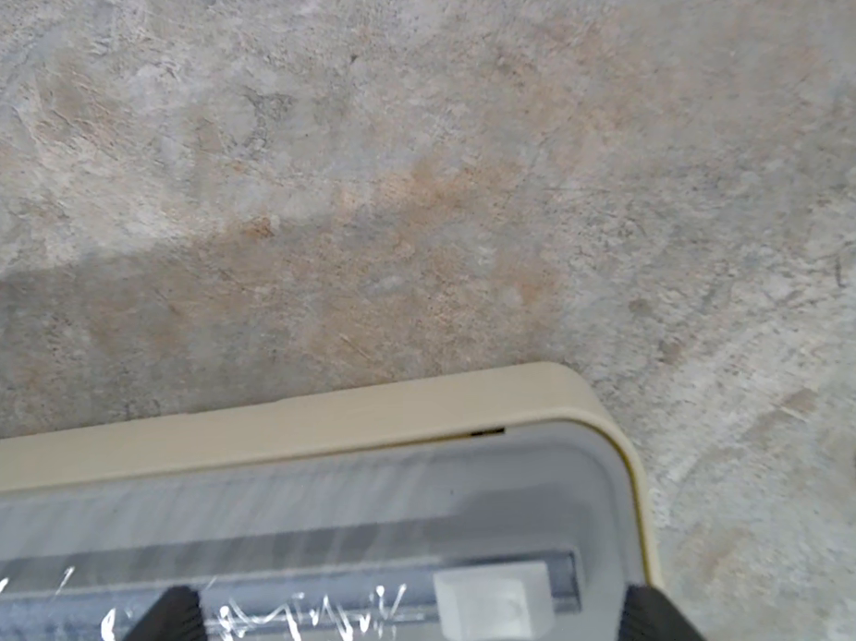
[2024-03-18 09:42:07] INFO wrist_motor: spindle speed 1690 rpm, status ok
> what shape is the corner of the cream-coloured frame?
the corner is rounded.
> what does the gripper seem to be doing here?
it seems to be reaching toward the white block on the cream-framed object.
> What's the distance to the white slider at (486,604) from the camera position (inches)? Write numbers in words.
four inches
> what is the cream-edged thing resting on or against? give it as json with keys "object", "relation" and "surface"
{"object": "cream-edged thing", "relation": "on", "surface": "mottled grey-brown surface"}
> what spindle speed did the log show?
1690 rpm
